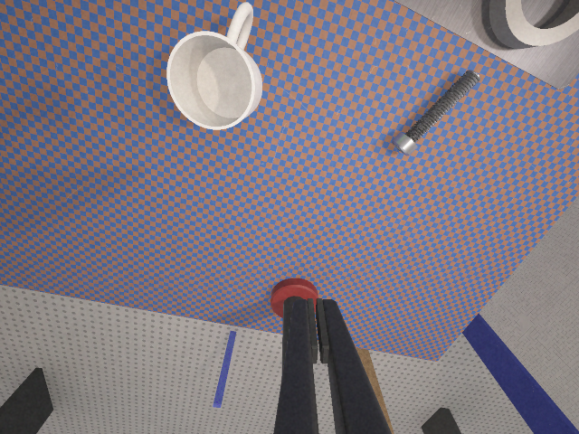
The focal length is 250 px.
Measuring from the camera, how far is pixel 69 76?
0.314 metres

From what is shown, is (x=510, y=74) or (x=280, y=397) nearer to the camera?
(x=280, y=397)

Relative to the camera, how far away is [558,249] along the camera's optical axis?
2.100 feet

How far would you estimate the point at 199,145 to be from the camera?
353 mm

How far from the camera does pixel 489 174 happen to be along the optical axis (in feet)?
1.233

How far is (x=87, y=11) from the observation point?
11.22 inches

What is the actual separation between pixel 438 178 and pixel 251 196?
0.282 meters

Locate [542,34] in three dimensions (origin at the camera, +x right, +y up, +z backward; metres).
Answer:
(0.276, 0.199, -0.277)

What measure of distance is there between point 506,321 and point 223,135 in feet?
2.954

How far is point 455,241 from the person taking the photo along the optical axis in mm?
429

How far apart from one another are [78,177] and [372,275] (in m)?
0.497

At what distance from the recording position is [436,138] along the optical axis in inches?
13.83

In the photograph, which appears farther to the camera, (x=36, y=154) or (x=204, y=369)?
(x=204, y=369)

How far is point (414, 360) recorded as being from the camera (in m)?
2.040

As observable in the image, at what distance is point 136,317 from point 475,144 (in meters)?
2.138

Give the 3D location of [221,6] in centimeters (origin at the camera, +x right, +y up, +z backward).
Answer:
(-7.6, 23.5, -28.4)

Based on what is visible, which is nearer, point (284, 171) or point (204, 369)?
point (284, 171)

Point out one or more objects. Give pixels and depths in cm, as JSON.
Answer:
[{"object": "mug", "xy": [216, 75], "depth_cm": 31.1}, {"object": "bolt", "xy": [435, 113], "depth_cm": 31.5}]
